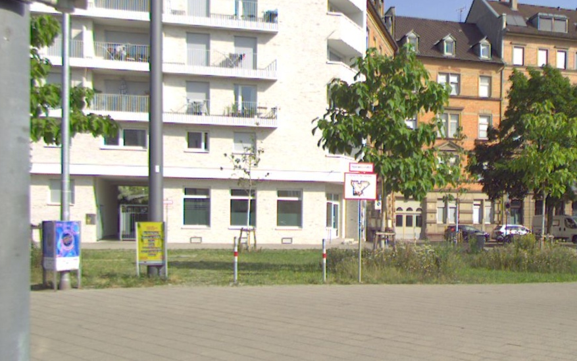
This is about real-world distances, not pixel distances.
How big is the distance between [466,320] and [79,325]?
5.21 m

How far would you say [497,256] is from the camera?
66.3 ft

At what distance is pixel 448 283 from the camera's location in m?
14.2

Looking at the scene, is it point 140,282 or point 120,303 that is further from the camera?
point 140,282

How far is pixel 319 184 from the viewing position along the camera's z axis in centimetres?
4071

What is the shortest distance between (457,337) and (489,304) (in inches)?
134

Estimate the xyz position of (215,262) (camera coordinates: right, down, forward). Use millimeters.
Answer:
(-2149, 2396, 19961)

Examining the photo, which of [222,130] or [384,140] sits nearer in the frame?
[384,140]

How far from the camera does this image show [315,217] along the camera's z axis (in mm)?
40567

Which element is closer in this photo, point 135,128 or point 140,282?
point 140,282

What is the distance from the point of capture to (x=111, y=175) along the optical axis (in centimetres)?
4050

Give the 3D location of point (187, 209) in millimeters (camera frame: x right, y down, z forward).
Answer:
(-5893, 1737, 39944)

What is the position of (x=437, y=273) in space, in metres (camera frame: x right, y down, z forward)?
(3.66, 2.19, 15.61)

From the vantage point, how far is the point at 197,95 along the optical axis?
131 ft

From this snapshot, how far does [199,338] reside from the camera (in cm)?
764

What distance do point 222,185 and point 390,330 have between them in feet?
106

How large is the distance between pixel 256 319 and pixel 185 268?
9121mm

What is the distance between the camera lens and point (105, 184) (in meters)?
44.0

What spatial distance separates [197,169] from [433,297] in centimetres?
2902

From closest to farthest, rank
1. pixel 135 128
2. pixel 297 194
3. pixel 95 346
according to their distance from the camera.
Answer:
pixel 95 346 < pixel 135 128 < pixel 297 194

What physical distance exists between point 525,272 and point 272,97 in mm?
24771

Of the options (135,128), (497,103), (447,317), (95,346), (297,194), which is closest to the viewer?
(95,346)

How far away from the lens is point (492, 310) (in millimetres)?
10118
